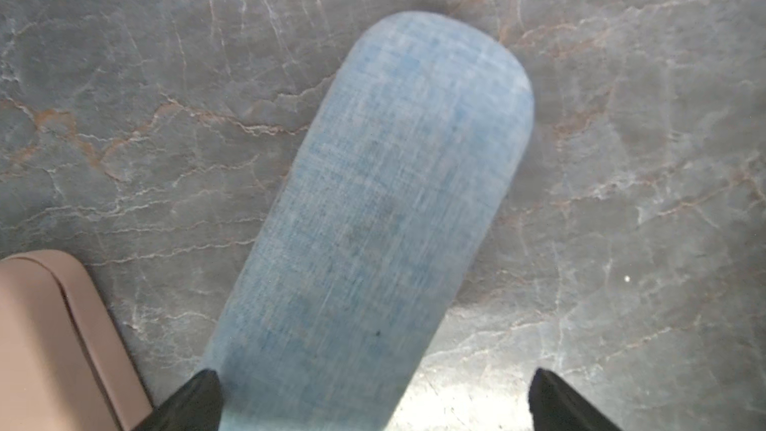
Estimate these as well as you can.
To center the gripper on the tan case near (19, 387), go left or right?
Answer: left
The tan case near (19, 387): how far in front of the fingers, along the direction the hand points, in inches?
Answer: 0.2
